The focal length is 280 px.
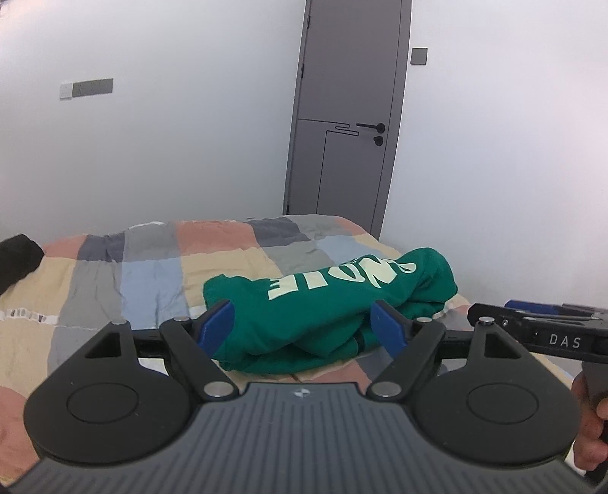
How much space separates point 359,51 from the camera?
1404 millimetres

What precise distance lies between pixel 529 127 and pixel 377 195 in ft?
3.00

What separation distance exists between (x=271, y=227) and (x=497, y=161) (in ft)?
3.14

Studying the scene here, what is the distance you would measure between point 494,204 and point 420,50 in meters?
0.85

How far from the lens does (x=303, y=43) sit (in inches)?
69.69

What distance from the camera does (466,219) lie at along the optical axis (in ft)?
3.65

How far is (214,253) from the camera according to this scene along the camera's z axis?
0.79 m

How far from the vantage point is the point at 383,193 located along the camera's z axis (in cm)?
150.2

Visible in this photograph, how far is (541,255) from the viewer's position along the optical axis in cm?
83.4

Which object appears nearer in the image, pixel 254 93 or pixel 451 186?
pixel 451 186

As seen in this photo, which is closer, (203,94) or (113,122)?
(113,122)

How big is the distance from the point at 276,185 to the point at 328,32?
125.7 centimetres

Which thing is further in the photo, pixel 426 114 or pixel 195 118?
pixel 195 118

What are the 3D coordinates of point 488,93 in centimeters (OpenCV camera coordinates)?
(78.2, -67.7, 88.6)

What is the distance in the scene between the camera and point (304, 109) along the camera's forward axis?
1.91 m

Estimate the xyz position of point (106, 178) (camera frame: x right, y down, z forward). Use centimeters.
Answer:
(-124.1, -47.0, 144.6)

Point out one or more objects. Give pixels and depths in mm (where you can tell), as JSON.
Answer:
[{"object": "green sweatshirt", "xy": [327, 304]}, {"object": "bed", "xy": [125, 273], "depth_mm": 636}, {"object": "grey door", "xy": [342, 114], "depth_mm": 1638}]

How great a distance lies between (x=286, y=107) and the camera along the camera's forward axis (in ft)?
6.43
